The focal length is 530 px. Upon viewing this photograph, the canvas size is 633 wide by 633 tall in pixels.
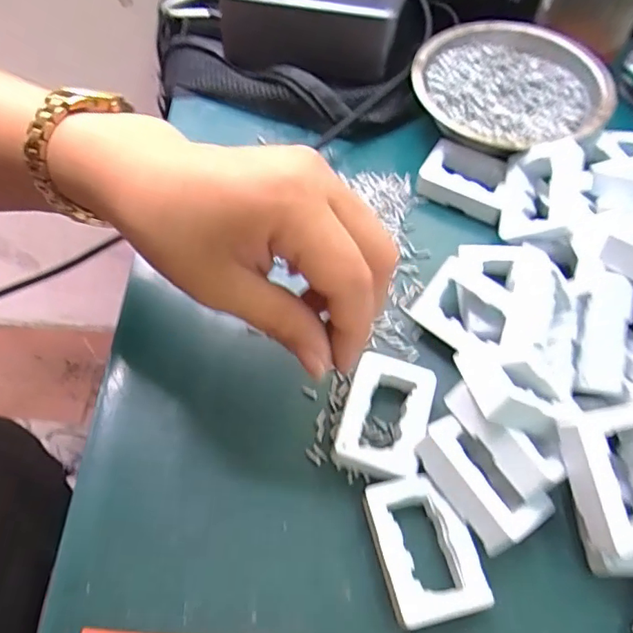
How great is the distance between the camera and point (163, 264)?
0.687ft

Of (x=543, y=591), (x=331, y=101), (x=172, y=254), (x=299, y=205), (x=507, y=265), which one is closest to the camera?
(x=299, y=205)

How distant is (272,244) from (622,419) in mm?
167

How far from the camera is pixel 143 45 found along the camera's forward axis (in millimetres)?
588

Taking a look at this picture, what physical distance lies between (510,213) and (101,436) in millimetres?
268

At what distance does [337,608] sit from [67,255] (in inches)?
32.17

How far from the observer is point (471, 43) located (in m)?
0.39

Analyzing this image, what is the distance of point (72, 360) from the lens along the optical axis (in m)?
1.20

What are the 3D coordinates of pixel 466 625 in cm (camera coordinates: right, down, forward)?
(6.4, 13.1, 22.5)

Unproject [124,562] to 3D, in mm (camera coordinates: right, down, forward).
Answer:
(-86, 110, 234)

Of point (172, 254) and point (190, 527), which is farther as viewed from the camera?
point (190, 527)

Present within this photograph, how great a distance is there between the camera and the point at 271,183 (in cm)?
18.0

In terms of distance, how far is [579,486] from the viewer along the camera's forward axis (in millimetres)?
231

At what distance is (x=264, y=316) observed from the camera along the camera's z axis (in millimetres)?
205

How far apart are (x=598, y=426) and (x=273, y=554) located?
152mm

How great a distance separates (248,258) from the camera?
19.9cm

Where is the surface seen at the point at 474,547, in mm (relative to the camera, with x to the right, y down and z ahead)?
(67, 98, 226)

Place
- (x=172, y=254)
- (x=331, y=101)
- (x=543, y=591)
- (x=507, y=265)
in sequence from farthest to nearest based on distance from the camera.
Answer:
1. (x=331, y=101)
2. (x=507, y=265)
3. (x=543, y=591)
4. (x=172, y=254)

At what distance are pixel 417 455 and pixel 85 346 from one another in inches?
43.27

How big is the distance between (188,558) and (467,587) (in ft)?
0.40

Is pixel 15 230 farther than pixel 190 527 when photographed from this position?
Yes

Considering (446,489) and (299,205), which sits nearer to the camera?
(299,205)

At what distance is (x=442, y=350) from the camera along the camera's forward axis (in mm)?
290
